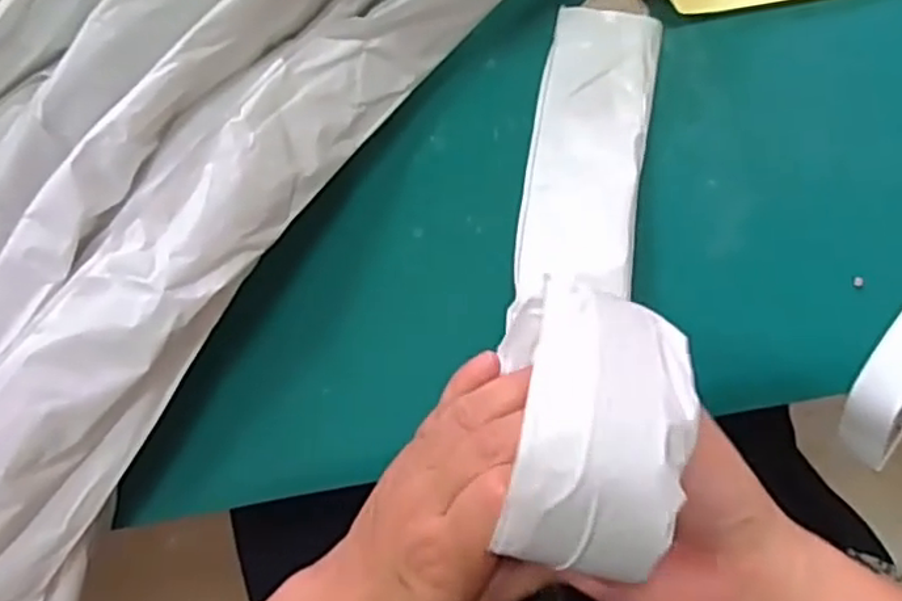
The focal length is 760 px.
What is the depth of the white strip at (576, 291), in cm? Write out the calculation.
Edge pixels: (615, 12), (597, 578)
Physical size: about 24.0 cm
Size in the image = sqrt((615 - 597)^2 + (578 - 12)^2) = 566 px
Depth = focal length * physical size / size in the image = 760 * 24.0 / 566 = 32.2 cm
